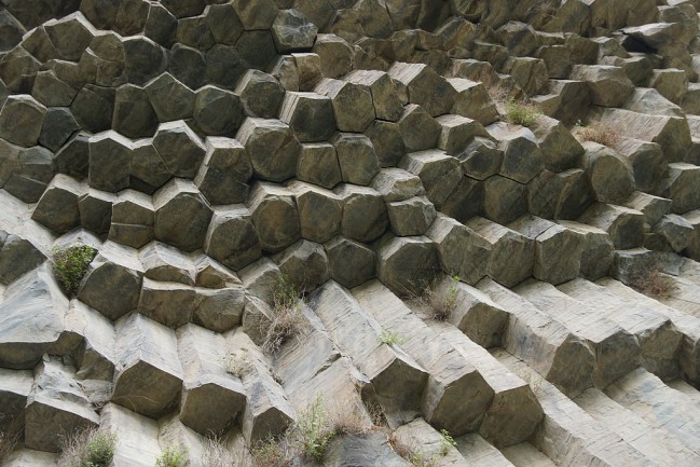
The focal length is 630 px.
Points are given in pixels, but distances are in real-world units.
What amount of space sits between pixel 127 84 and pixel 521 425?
7467 mm

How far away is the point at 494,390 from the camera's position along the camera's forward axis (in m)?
7.12

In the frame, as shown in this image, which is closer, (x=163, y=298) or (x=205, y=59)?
(x=163, y=298)

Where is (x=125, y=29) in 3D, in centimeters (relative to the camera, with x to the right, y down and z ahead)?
(-370, -336, 1044)

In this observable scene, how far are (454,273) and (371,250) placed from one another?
1269 millimetres

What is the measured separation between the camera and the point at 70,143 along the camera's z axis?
9422mm

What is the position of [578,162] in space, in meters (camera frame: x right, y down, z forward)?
(3.89, -1.21, 10.77)

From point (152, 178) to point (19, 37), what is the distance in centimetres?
347

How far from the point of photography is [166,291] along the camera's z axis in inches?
317

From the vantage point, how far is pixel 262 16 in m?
10.6

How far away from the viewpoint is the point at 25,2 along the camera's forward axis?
10.4 meters

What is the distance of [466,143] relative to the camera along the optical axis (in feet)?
34.1

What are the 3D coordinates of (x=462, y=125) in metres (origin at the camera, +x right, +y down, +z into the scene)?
(1.83, -1.76, 10.32)

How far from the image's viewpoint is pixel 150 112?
32.2ft

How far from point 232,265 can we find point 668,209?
7334 millimetres

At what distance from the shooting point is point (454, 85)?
37.0 ft

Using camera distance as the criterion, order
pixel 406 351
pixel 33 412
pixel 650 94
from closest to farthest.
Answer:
pixel 33 412
pixel 406 351
pixel 650 94

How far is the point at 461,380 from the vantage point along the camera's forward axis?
23.0 feet

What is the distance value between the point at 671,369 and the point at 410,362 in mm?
3945

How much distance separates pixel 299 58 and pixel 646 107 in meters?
6.95

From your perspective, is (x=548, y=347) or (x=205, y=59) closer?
(x=548, y=347)

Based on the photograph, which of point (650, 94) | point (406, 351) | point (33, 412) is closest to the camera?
point (33, 412)
